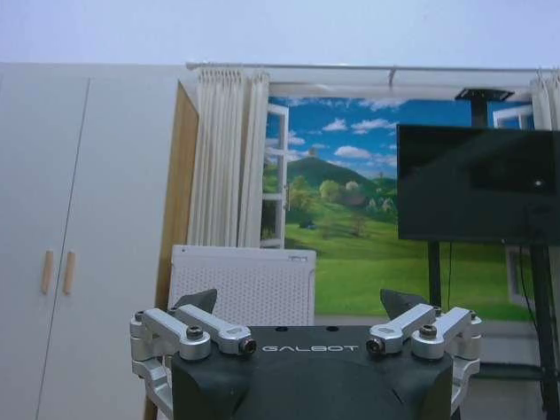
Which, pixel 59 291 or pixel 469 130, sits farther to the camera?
pixel 469 130

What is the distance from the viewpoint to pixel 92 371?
129.6 centimetres

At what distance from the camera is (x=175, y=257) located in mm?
1340

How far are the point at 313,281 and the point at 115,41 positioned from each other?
189.9 centimetres

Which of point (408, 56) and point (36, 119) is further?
point (408, 56)

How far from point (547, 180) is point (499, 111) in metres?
0.54

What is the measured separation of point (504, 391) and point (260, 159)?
5.531 feet

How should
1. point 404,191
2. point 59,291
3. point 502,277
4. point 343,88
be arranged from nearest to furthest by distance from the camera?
1. point 59,291
2. point 404,191
3. point 502,277
4. point 343,88

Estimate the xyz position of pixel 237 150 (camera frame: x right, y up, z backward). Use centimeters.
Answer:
(-22.4, 30.9, -182.4)

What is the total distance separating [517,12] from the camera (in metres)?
2.09

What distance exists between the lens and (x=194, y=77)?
2051mm

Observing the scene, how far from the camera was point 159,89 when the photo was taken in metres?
1.51

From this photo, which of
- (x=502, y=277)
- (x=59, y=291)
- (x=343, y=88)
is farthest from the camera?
(x=343, y=88)

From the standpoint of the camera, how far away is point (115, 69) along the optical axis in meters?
2.10

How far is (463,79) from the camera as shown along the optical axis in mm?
2021

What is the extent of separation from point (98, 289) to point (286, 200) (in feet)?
3.27

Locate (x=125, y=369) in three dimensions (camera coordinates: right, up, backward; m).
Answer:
(-0.567, -0.584, -1.266)

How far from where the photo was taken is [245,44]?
6.887 feet

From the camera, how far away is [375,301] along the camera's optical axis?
70.71 inches

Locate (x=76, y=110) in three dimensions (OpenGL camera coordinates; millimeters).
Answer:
(-868, 425, -1493)

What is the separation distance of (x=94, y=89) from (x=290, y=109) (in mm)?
999

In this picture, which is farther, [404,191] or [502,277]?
[502,277]

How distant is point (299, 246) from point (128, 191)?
881 millimetres
